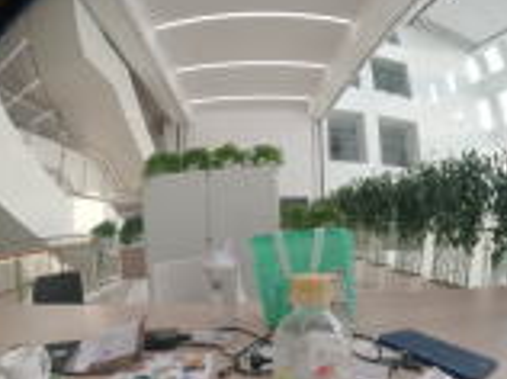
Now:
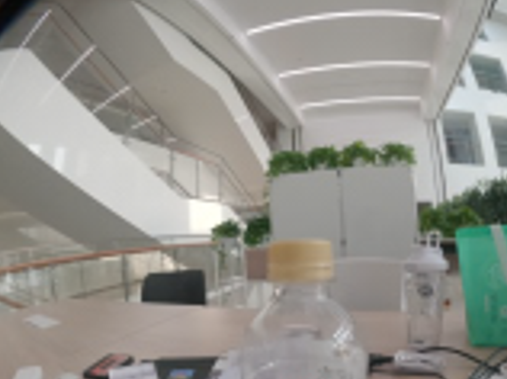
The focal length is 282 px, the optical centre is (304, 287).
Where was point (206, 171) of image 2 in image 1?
[93, 168]
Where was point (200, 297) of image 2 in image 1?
[79, 298]
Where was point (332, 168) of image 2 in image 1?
[202, 169]
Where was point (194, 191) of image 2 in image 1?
[80, 188]
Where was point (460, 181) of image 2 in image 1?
[337, 178]
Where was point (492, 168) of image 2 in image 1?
[374, 166]
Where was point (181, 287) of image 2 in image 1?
[63, 289]
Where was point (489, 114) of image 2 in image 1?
[380, 114]
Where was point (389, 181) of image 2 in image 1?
[255, 181]
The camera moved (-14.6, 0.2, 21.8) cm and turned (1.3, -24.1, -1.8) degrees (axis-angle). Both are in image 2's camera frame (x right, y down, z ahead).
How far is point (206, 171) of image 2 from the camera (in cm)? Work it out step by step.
In image 1: (93, 168)
Lens distortion: too large to triangulate
Depth by eye ≈ 526.4 cm
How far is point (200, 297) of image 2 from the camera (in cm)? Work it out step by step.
In image 1: (79, 298)
Lens distortion: too large to triangulate
Depth by eye ≈ 148.5 cm
